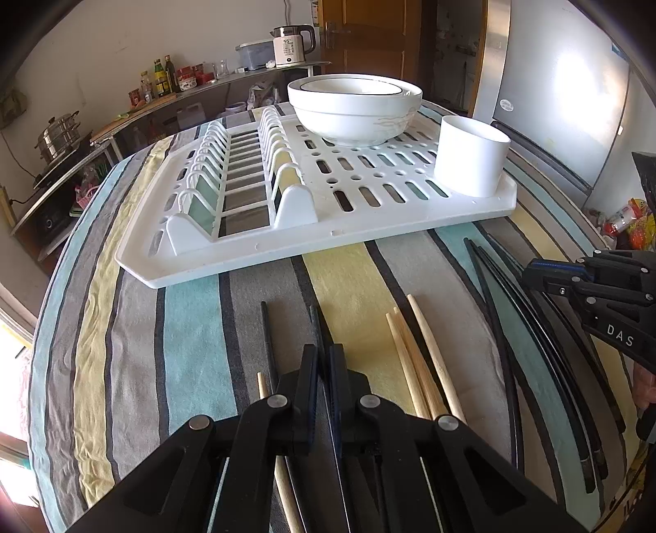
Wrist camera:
**Question:** I'm trying to figure out if the rack at <286, 250> or the spot at <193, 372> is closer to the camera. Which? Tell me briefly.
**Answer:** The nearer one is the spot at <193, 372>.

**Question:** Distance of the black chopstick at <316, 323> from the lens? Tell me briefly.
**Answer:** Somewhere near 140 millimeters.

**Question:** Find the distance between the spot at <193, 372> and the spot at <441, 249>. Tell me briefly.
**Answer:** ~184 millimeters

